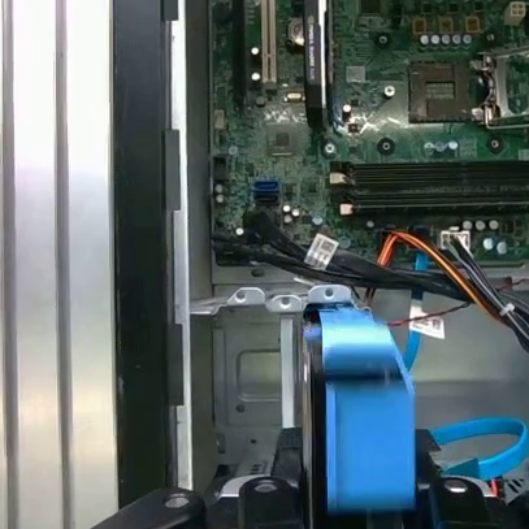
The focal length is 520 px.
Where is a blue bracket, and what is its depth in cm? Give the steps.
Location: (369, 391)
Endpoints: (327, 411), (414, 406)
Size in pixels = √((414 − 327)² + (411 − 406)²) = 87 px
Physical size ≈ 1.9 cm
Distance = focal length × physical size / size in pixels = 520 × 1.9 / 87 = 11.4 cm
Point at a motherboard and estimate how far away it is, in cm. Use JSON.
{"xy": [355, 43], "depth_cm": 35.8}
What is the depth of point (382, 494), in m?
0.111
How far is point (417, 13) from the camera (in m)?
0.358
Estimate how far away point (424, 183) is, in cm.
34.6
